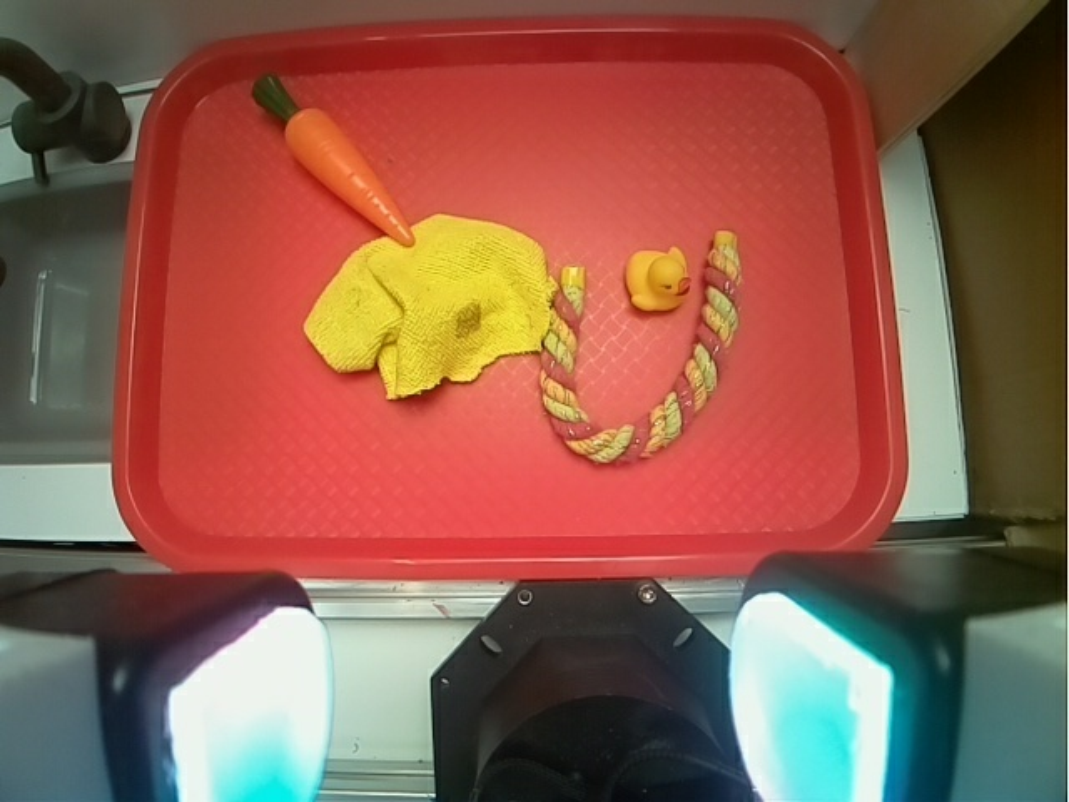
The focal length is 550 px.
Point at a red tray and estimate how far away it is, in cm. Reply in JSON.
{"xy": [503, 500], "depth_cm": 28.0}
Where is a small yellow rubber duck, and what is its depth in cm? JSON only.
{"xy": [655, 276], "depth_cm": 27.3}
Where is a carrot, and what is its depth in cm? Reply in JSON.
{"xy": [343, 169], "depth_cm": 28.5}
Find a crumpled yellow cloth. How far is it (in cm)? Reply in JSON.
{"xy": [433, 308], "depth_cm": 27.0}
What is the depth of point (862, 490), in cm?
27.1
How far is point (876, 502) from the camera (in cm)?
26.4
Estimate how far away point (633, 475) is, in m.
0.28
